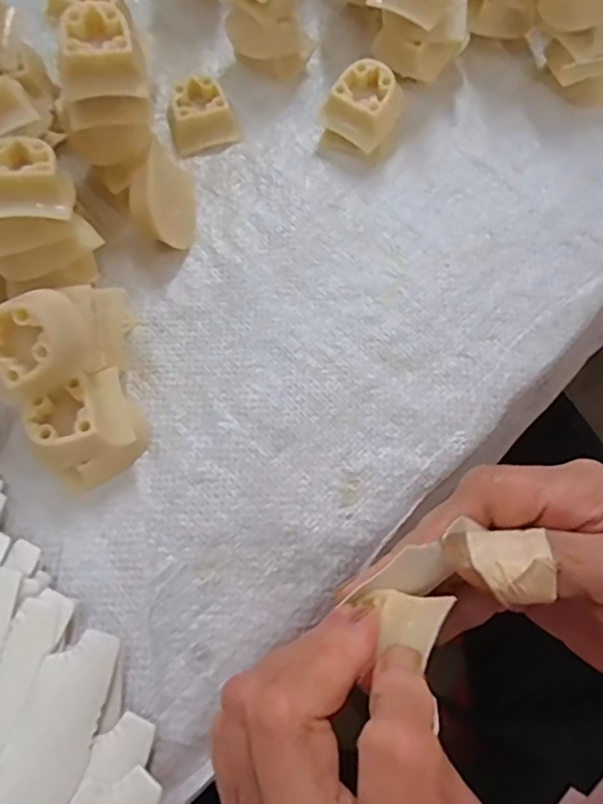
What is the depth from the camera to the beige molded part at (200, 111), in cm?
33.8
